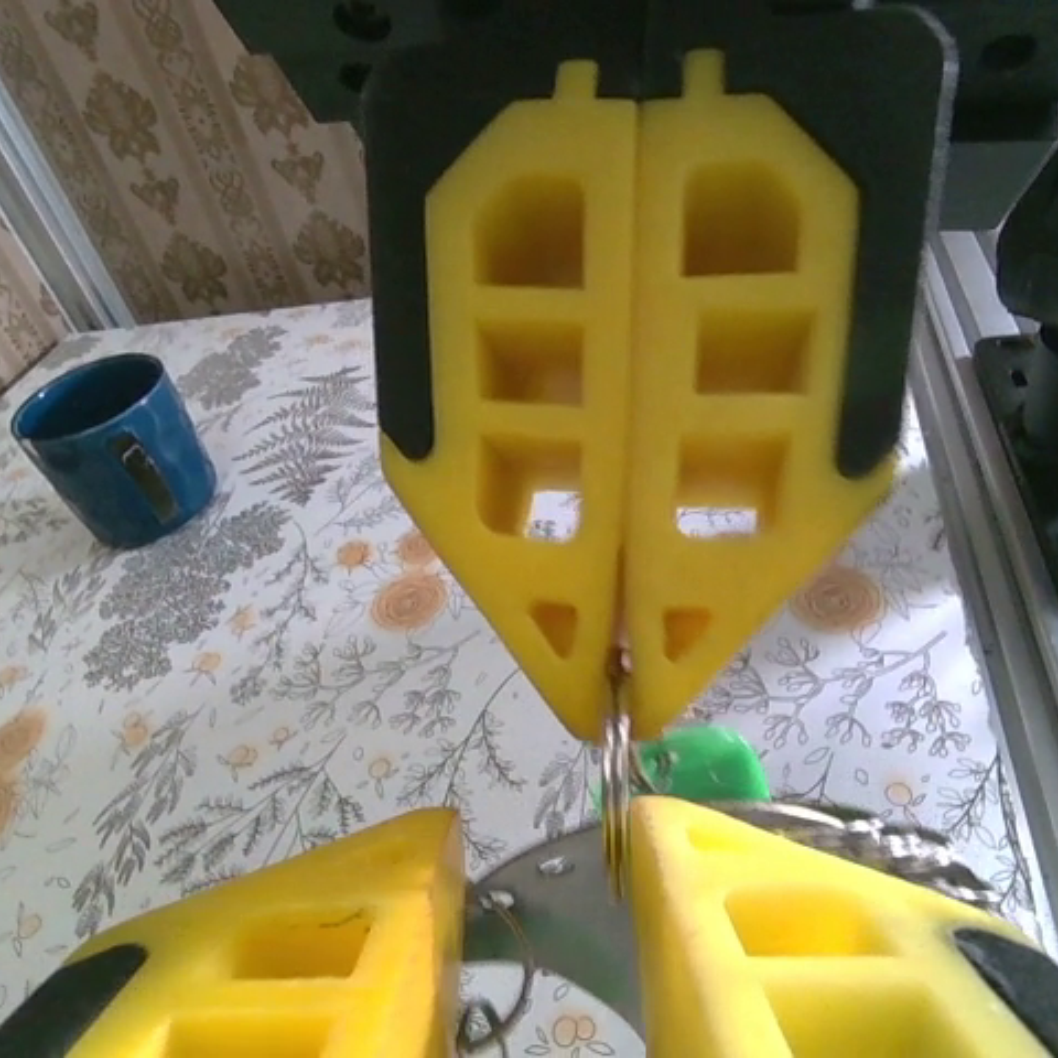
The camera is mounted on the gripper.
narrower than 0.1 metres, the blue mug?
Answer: yes
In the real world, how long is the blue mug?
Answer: around 0.116 metres
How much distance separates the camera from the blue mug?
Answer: around 0.459 metres
